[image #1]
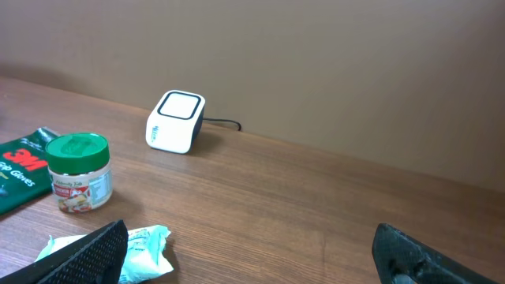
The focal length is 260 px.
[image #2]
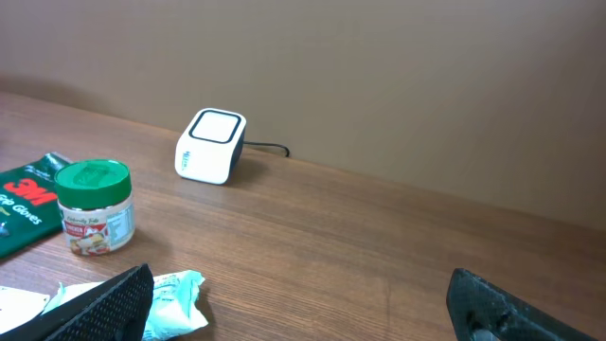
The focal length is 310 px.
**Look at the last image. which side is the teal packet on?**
Left.

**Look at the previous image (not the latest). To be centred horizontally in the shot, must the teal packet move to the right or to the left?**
Right.

